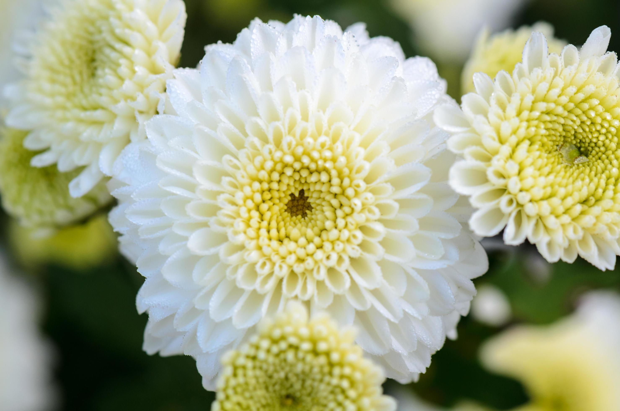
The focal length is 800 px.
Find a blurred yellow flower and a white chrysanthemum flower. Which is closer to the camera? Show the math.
Blurred yellow flower: at (66, 245), depth ~ 15.5 cm
White chrysanthemum flower: at (299, 196), depth ~ 10.2 cm
Depths: 10.2 < 15.5
Answer: white chrysanthemum flower
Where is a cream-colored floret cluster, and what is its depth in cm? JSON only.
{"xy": [302, 202], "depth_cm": 10.2}
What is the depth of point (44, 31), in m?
0.119
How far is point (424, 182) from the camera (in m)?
0.094
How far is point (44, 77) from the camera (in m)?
0.117
